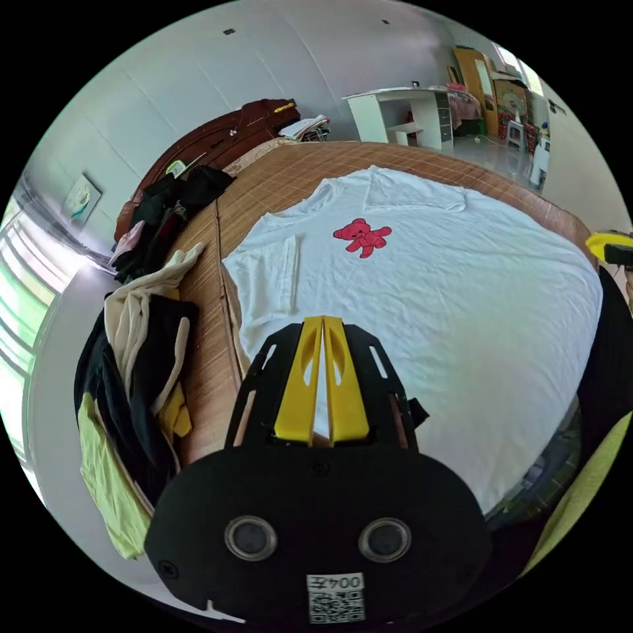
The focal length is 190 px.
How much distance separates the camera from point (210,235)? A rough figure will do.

71 centimeters

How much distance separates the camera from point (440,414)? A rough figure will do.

17 centimeters

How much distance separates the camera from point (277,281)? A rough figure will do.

38 centimeters

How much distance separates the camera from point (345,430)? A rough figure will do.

6 centimeters

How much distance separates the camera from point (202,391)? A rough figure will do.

34 centimeters

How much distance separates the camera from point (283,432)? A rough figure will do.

6 centimeters

